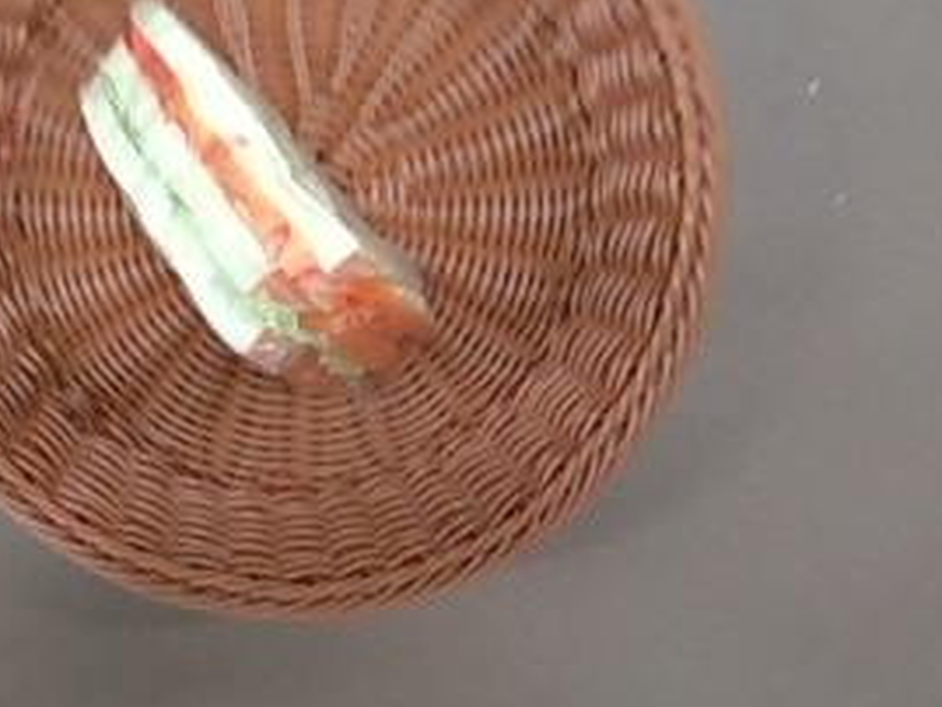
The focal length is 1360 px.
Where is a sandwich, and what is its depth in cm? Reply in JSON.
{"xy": [250, 201], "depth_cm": 40.8}
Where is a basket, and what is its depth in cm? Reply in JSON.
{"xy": [12, 358], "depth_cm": 50.9}
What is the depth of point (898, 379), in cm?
53.3
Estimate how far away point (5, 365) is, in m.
0.507
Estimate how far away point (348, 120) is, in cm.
49.1
